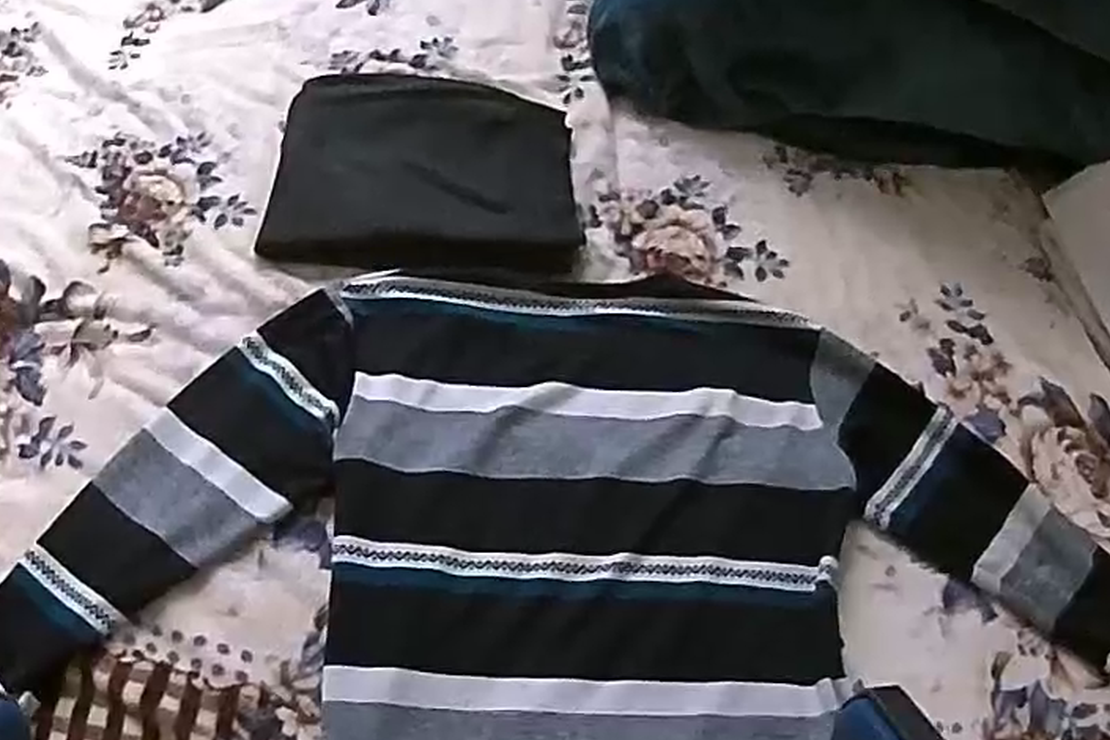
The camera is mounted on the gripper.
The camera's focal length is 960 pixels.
farther one between the black garment and the striped sweater = black garment
width across the black garment (cm) = 29.1
the bed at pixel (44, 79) depth from viewpoint (cm) = 102.0
